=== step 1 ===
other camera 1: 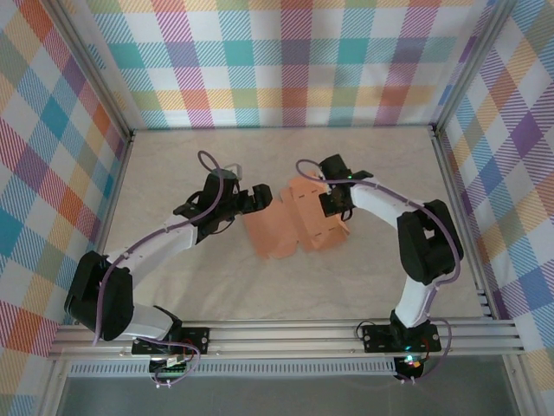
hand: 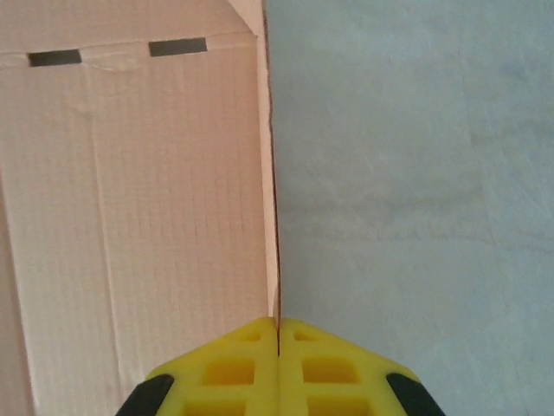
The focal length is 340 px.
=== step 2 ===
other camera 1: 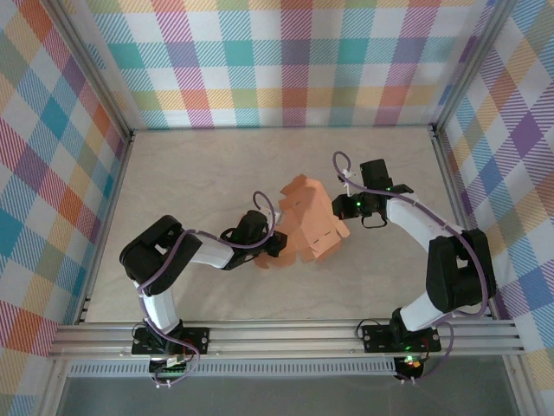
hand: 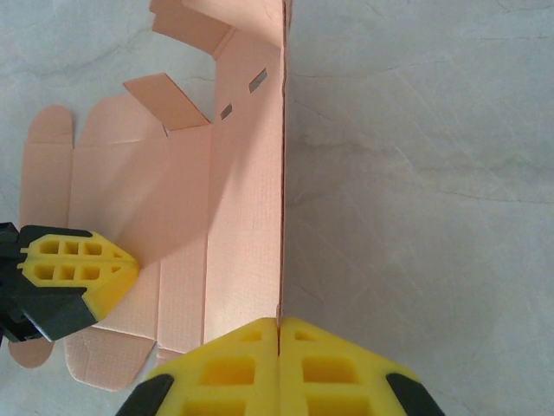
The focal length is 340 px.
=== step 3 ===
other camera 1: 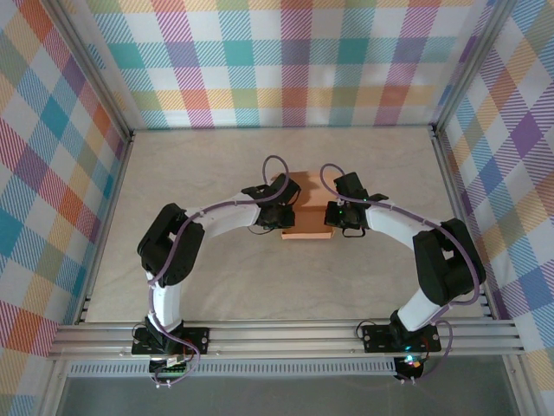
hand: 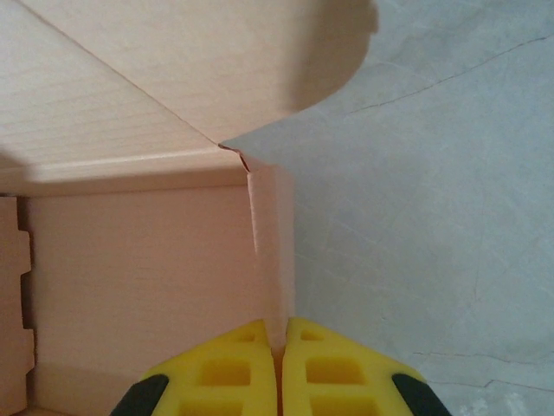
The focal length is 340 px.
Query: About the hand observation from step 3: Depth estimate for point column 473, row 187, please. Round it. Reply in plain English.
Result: The distance from the camera to point column 473, row 187 comes out to 11 cm.
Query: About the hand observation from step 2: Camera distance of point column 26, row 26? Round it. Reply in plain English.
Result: From the lens, point column 26, row 26 is about 33 cm away.
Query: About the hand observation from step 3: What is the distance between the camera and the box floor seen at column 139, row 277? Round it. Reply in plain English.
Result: The box floor seen at column 139, row 277 appears at a camera distance of 14 cm.
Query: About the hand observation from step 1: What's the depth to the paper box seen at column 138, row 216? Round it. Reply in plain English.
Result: The photo places the paper box seen at column 138, row 216 at a depth of 12 cm.
